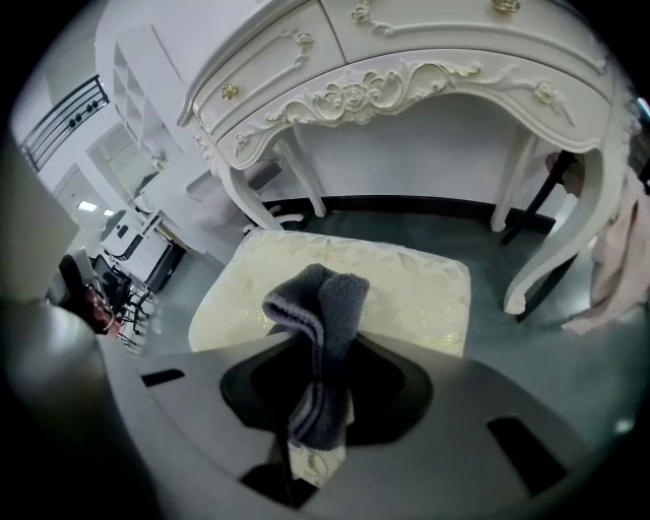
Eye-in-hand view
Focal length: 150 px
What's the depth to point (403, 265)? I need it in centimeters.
14 centimeters

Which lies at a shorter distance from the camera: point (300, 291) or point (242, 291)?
point (300, 291)

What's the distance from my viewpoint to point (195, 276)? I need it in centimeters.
117 centimeters

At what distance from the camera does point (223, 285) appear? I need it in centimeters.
21 centimeters

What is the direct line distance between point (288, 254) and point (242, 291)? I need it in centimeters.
8 centimeters

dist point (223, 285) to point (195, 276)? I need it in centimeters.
148 centimeters

